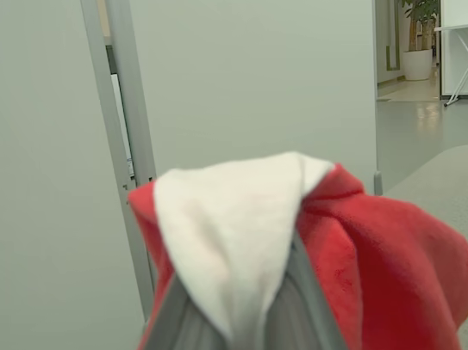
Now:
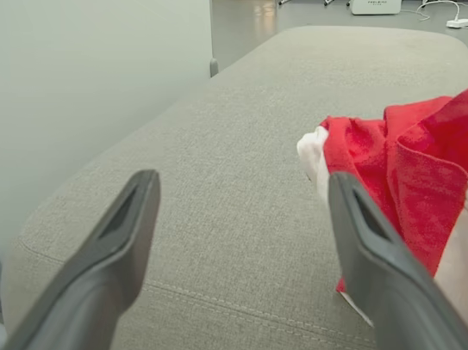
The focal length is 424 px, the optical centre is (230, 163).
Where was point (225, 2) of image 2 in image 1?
[387, 104]
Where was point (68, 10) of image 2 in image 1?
[261, 142]
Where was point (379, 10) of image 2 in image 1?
out of view
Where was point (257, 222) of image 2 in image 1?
out of view
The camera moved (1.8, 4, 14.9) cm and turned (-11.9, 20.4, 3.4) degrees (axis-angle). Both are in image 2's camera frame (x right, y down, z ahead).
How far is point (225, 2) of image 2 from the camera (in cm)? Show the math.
In image 1: (387, 104)
Lens distortion: small
Corrected for the turn = (387, 104) rotated by (11.9, -20.4, -3.4) degrees = (226, 11)
Disparity in y = 11 − 2 = 9 px, too small to triangulate
Depth by eye ≈ 396.0 cm
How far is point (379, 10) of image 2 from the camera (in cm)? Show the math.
In image 1: out of view, so can't triangulate
Depth by eye ≈ 319.5 cm
